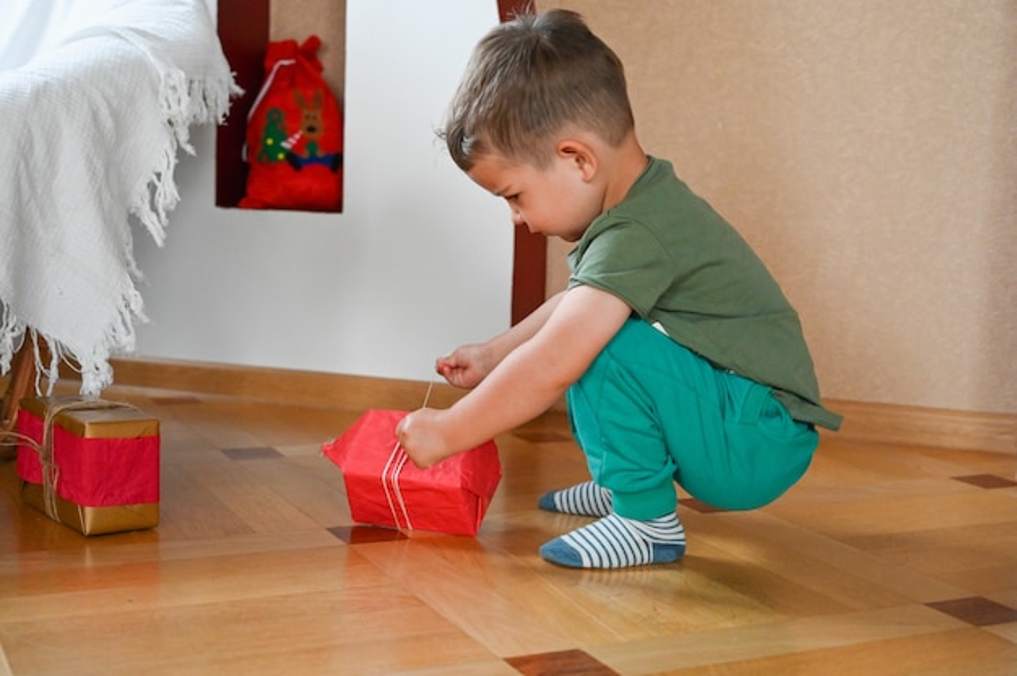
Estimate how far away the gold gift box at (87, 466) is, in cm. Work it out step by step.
Endpoints: (15, 466), (160, 466)
True size ≈ 15.0 cm
Apparent size = 160 - 15 = 145 px
Focal length ≈ 1250 px
Depth = focal length × true size / apparent size = 1250 × 15.0 / 145 = 129.3 cm
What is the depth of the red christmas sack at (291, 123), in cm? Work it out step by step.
Endpoints: (314, 35), (306, 212)
True size ≈ 29.9 cm
Apparent size = √((314 - 306)² + (212 - 35)²) = 177 px
Depth = focal length × true size / apparent size = 1250 × 29.9 / 177 = 211.2 cm
